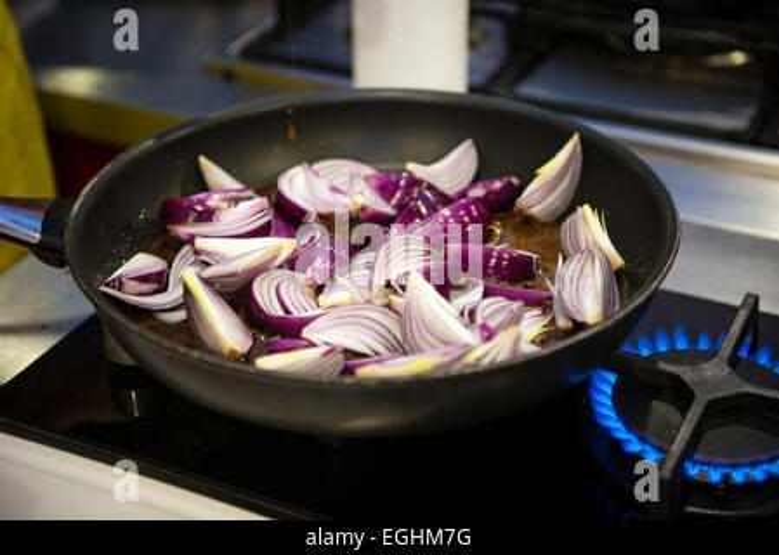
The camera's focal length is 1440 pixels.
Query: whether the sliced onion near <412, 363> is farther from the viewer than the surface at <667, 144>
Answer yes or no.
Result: no
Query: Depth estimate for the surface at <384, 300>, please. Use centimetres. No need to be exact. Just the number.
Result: 74
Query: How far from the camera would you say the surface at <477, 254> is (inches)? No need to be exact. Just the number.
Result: 30
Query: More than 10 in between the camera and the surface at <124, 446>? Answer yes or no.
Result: yes
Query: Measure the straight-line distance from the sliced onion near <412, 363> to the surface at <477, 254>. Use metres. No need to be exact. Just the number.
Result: 0.12
